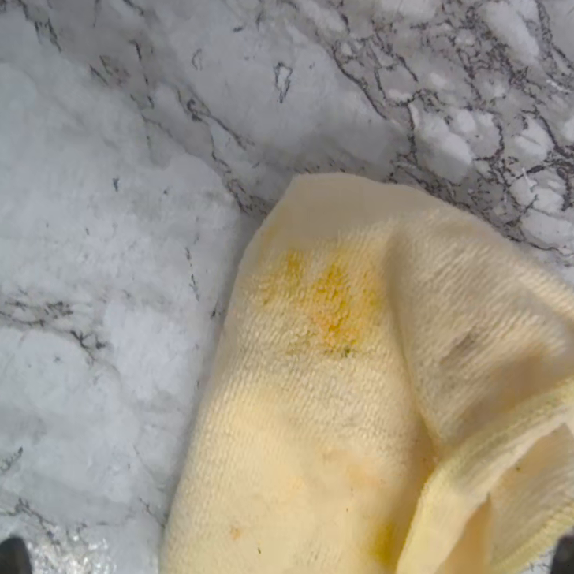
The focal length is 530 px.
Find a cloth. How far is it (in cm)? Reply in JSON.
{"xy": [367, 407], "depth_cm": 18.5}
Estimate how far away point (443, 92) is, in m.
0.24
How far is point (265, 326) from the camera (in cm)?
19.0
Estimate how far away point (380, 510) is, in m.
0.19
